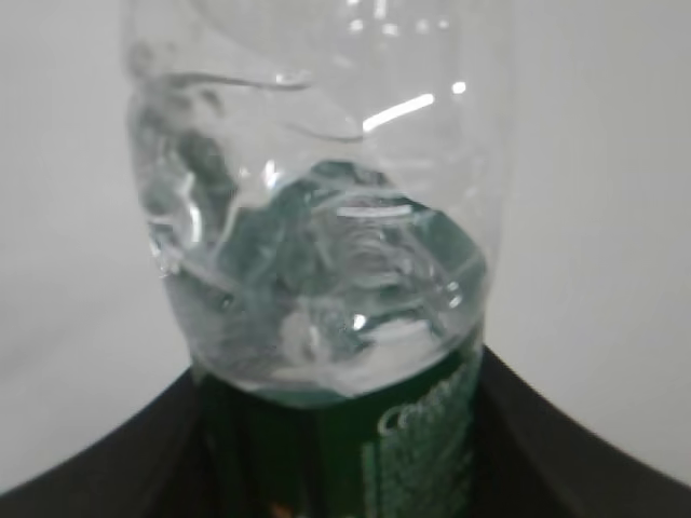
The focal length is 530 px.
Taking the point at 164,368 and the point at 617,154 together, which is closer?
the point at 164,368

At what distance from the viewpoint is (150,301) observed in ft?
1.026

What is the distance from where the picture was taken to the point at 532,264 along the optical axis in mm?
457

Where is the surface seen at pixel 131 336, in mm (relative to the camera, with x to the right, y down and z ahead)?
(-118, 53, 291)

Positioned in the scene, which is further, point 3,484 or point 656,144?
point 656,144

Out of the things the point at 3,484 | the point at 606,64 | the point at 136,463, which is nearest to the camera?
the point at 136,463

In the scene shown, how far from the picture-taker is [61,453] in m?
0.233

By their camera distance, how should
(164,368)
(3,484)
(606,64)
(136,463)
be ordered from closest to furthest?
(136,463)
(3,484)
(164,368)
(606,64)

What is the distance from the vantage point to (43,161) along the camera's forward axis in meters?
0.309

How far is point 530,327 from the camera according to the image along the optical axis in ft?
1.559

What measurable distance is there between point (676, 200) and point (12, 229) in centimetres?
46.1

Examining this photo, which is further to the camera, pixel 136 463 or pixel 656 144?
pixel 656 144

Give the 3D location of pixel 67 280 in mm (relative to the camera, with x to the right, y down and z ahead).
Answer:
(-147, 21, 281)

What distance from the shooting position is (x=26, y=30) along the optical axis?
0.353 meters

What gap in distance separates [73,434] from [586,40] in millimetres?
420

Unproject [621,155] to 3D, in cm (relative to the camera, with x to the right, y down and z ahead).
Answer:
(21.7, -6.6, 42.4)

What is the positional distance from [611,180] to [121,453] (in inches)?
17.23

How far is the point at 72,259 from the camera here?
290 millimetres

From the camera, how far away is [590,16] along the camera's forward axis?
0.399 m

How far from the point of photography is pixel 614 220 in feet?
1.441

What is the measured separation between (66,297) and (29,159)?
0.288 ft

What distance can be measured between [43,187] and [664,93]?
431 millimetres

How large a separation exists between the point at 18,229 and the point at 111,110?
132mm
